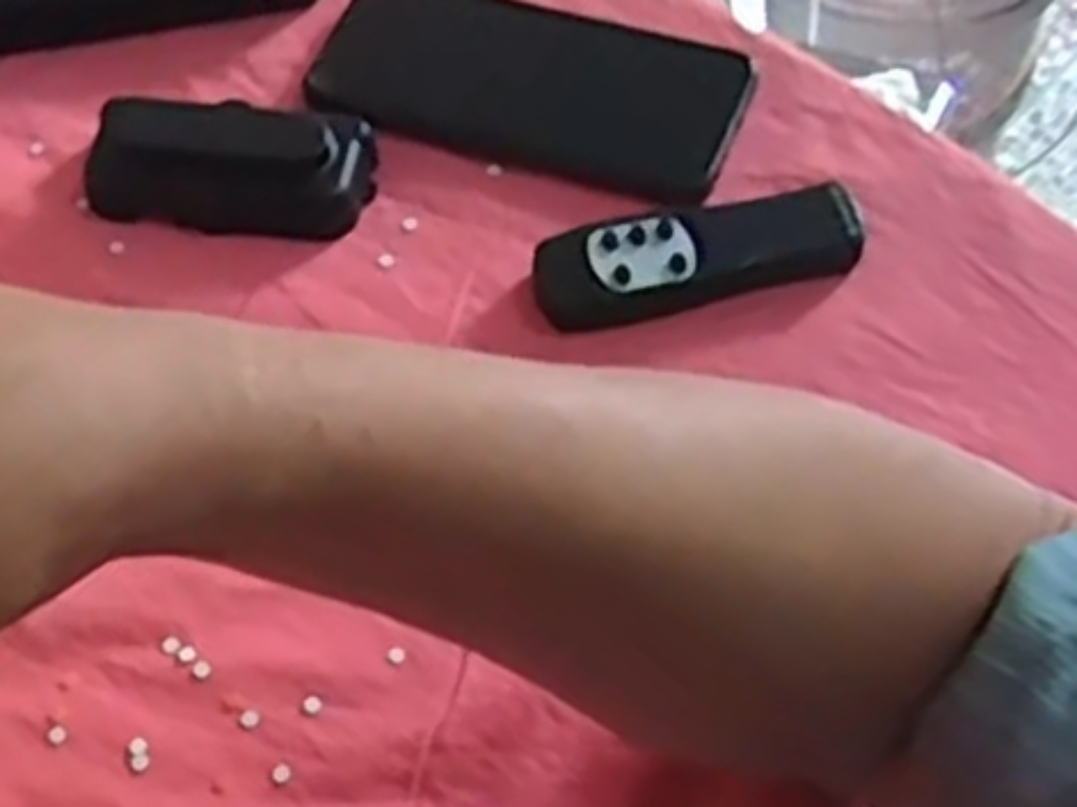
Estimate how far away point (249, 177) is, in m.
0.561
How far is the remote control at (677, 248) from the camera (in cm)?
53.8
